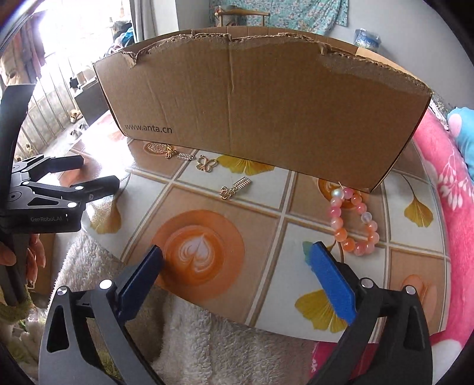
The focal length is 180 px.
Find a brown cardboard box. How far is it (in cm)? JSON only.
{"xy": [261, 107], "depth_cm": 11.4}
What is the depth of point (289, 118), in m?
0.114
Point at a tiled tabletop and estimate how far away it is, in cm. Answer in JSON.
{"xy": [207, 207], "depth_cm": 13.6}
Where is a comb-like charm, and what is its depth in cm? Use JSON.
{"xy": [235, 188], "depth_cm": 14.4}
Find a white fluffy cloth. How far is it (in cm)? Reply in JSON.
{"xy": [207, 341], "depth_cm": 8.3}
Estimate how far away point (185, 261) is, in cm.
11.2
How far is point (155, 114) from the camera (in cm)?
15.0
